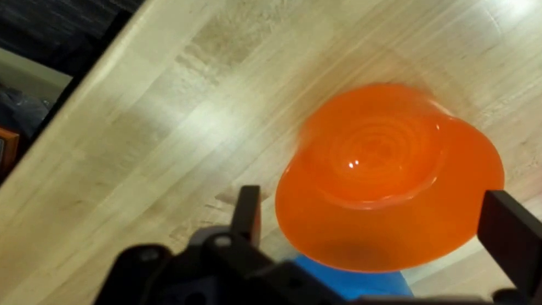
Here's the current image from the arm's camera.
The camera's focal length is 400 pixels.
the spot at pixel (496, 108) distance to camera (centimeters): 22.6
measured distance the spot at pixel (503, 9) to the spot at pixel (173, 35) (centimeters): 16.5
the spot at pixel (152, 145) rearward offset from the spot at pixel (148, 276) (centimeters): 15.3
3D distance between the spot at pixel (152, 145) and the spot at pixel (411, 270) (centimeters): 22.8
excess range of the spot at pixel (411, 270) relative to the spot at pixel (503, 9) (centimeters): 13.4
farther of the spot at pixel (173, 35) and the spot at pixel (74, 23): spot at pixel (74, 23)
